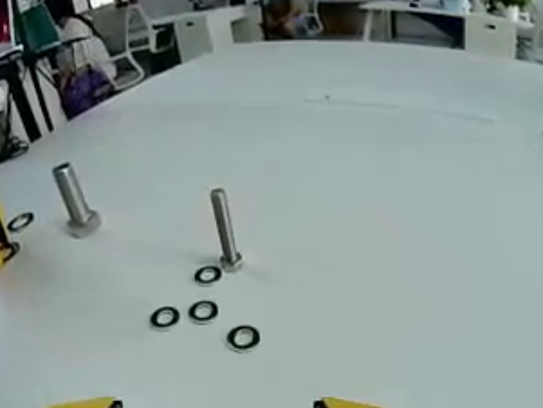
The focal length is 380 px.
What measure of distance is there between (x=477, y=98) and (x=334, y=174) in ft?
1.217

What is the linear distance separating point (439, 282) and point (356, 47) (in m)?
0.855

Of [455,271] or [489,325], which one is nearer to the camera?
[489,325]

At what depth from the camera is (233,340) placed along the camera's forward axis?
21.4 cm

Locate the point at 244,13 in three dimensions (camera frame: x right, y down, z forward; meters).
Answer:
(-0.207, -1.996, 3.650)

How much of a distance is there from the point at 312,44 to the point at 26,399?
1.060 meters

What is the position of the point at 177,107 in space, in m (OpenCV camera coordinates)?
(-0.156, -0.168, 0.629)

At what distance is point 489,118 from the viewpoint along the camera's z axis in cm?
47.9

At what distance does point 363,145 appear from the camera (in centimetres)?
42.4

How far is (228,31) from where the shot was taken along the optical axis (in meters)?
3.400

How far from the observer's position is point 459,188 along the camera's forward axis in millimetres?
333

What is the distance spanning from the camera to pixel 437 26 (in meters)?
4.105

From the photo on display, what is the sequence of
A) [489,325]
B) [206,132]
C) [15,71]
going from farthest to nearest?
[15,71] → [206,132] → [489,325]

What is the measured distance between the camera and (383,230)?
0.292m

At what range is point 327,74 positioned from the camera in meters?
0.701

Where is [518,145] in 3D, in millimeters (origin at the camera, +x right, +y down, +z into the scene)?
(316, -79, 406)

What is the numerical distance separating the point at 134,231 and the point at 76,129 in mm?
417

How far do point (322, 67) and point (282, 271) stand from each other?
60.8 centimetres

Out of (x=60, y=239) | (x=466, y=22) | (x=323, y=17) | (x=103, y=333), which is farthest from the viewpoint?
(x=323, y=17)

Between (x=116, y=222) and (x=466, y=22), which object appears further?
(x=466, y=22)

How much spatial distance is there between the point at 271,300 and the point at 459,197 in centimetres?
20.3

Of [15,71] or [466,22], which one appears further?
[466,22]

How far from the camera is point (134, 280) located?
0.871 ft
